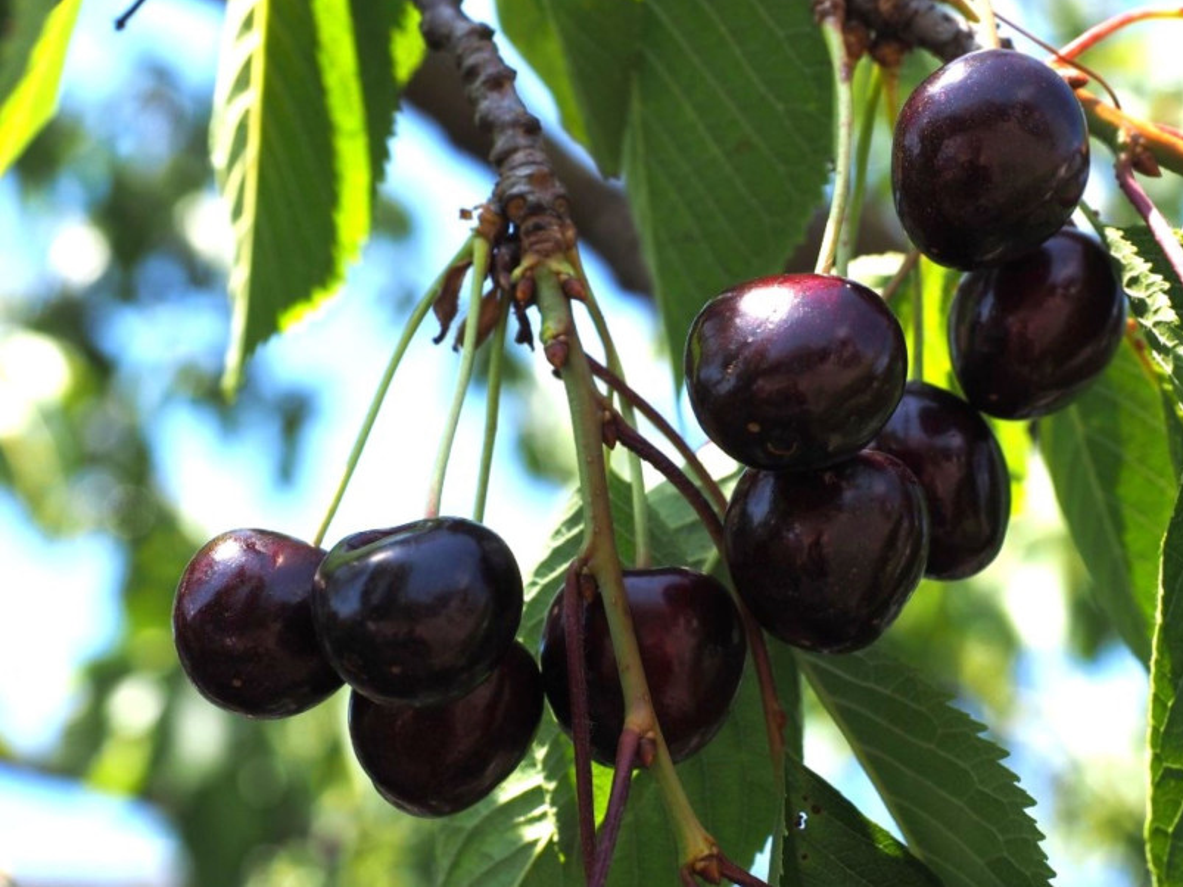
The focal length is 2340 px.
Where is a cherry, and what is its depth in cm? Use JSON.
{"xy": [793, 369], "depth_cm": 22.9}
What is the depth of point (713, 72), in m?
0.333
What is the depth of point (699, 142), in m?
0.337
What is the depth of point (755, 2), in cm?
32.7
